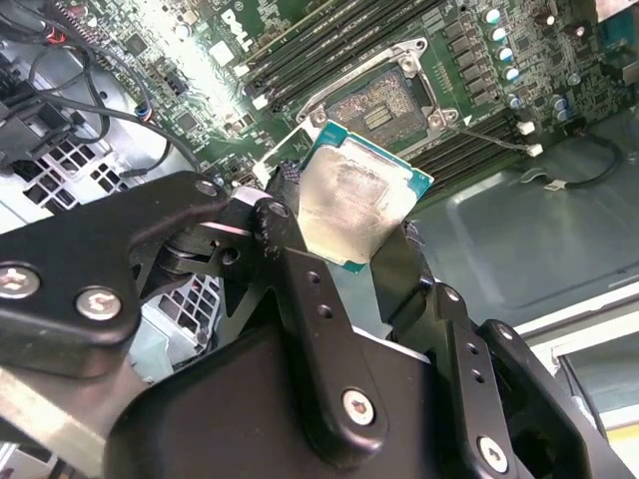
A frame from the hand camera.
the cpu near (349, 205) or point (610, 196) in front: The cpu near (349, 205)
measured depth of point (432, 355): 9.4 cm
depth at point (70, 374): 5.7 cm
